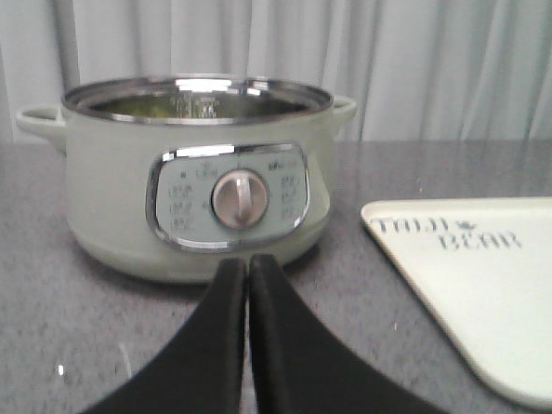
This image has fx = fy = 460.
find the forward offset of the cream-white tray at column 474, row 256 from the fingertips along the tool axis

252mm

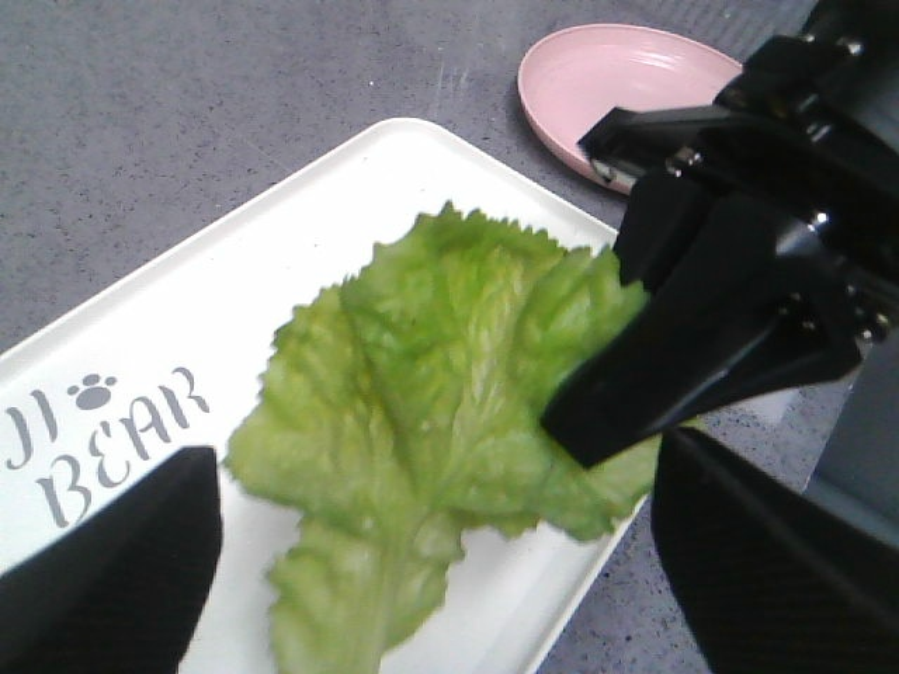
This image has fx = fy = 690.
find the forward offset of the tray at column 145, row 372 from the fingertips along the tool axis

205mm

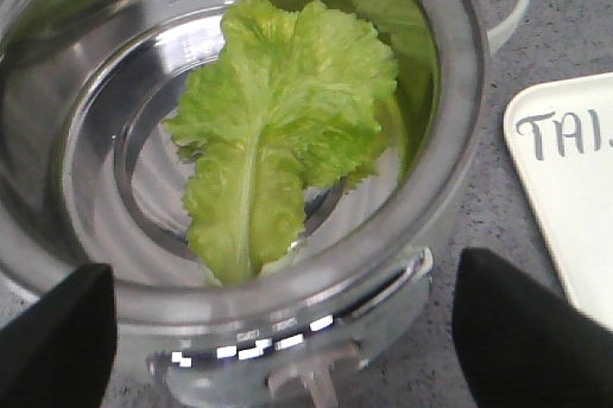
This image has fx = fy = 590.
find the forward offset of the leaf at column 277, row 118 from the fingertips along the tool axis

182mm

